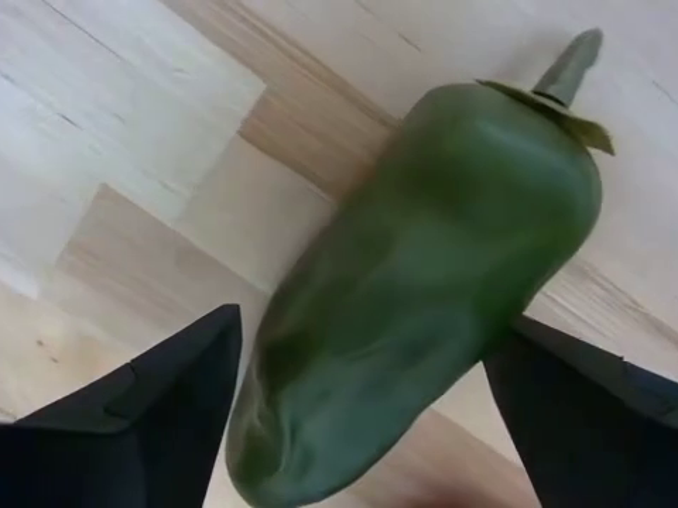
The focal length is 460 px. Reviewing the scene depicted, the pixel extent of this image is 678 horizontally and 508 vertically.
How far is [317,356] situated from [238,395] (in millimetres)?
35

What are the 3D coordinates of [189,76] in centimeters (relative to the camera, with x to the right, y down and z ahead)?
(-3.4, -4.1, 10.4)

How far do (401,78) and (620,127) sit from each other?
1.97 inches

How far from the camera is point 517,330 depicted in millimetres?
91

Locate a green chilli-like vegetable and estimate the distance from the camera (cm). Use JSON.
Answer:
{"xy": [424, 268], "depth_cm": 8.3}

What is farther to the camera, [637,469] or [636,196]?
[636,196]

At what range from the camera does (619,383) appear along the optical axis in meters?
0.069

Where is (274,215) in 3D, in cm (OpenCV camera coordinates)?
(-1.6, -1.0, 11.5)

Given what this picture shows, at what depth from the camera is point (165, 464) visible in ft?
0.219

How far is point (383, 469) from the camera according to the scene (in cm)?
14.4

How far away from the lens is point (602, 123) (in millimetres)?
102

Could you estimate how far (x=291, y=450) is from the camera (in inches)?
3.85

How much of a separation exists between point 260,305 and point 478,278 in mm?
64

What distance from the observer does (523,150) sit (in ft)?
0.246

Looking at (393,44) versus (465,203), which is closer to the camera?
(465,203)

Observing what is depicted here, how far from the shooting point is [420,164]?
82 millimetres

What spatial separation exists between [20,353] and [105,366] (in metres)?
0.027

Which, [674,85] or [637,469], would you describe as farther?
[674,85]
